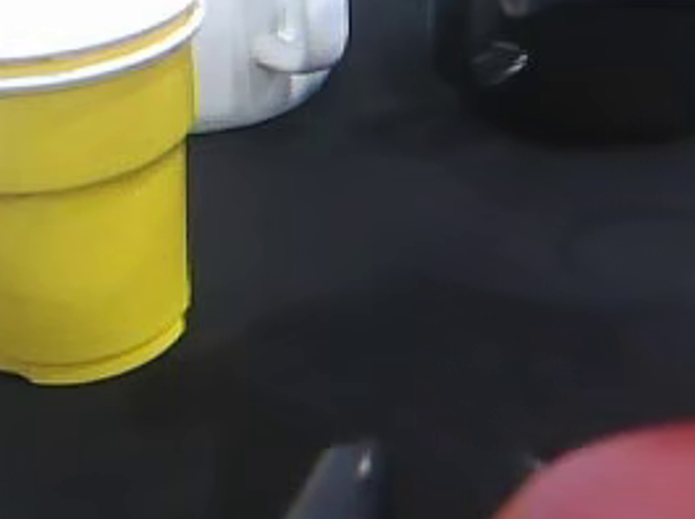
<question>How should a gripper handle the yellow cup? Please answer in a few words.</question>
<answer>Grip gently to avoid crushing it.</answer>
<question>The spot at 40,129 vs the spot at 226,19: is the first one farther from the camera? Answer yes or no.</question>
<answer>No.</answer>
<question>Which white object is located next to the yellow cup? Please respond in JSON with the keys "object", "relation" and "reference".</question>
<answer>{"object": "white mug", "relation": "next to", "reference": "yellow cup"}</answer>
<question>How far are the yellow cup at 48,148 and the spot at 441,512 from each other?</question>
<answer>10.4 cm.</answer>
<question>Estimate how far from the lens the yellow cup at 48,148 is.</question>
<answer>25.5 cm.</answer>
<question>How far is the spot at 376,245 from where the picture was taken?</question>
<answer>33.5 cm.</answer>
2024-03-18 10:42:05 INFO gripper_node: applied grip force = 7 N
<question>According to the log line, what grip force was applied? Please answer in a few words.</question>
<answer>7 N</answer>
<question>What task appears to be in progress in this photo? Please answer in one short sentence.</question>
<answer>The task appears to involve handling drinkware on a dark surface.</answer>
